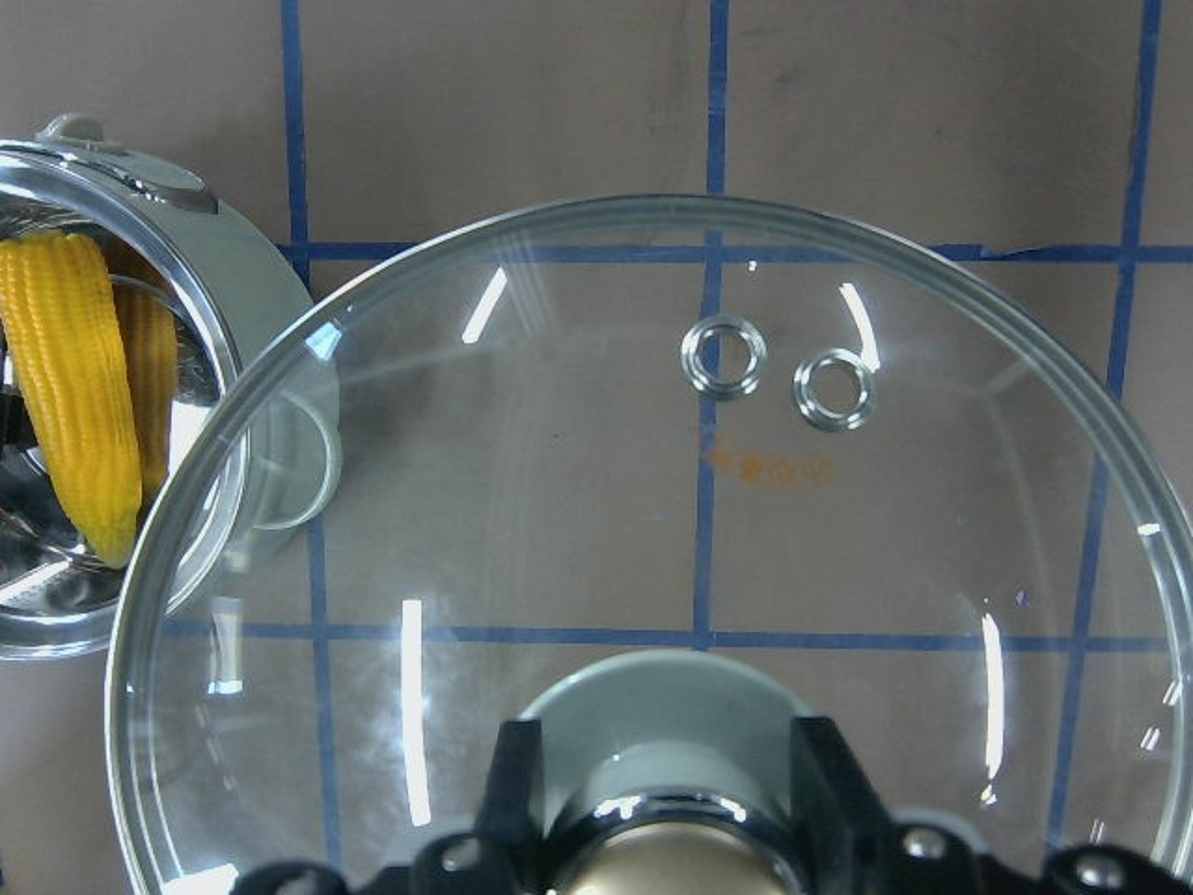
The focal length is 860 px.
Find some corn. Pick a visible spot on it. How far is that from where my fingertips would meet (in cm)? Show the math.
Where the fingertips would meet: pixel (666, 765), depth ≈ 16.0 cm
Corn: pixel (56, 289), depth ≈ 42.8 cm
Ahead = object depth − fingertip depth = 42.8 − 16.0 = 26.8 cm
Right of the fingertips ≈ -28.5 cm
Down from the fingertips ≈ -13.6 cm
Straight-line distance = √(ahead² + right² + down²) = √(26.8² + (-28.5)² + (-13.6)²) = 41.4 cm
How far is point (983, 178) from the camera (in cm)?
48.8
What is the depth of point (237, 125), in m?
0.497
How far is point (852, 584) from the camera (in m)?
0.519
